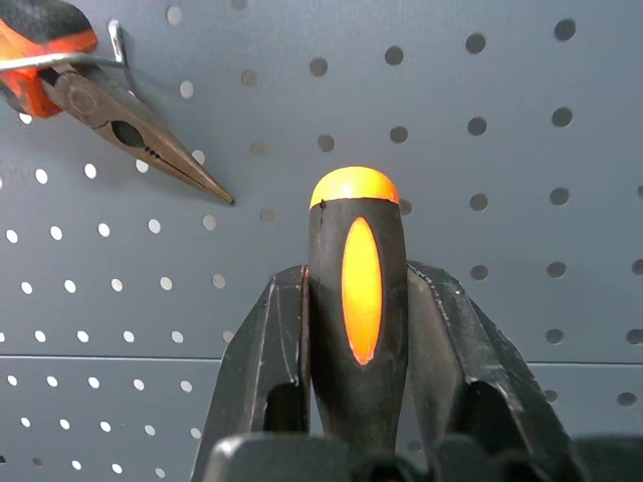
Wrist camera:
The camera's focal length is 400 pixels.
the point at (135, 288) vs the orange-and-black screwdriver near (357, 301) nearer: The orange-and-black screwdriver near (357, 301)
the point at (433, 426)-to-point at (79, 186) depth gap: 8.3 cm
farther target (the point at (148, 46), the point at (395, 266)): The point at (148, 46)
